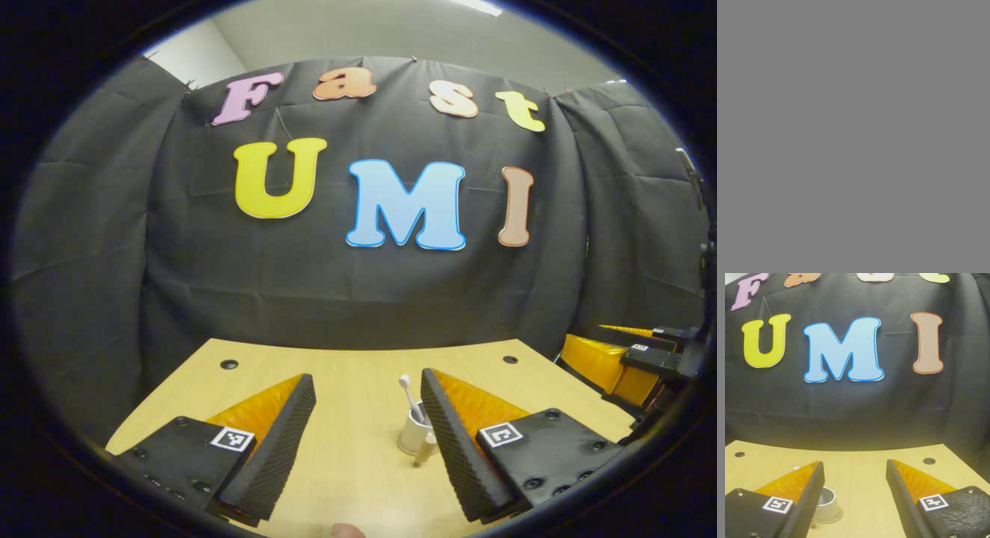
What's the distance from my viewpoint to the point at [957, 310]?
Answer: 56.0 centimeters
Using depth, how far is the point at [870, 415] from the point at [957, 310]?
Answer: 74.7 centimeters
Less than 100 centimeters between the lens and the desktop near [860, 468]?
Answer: yes
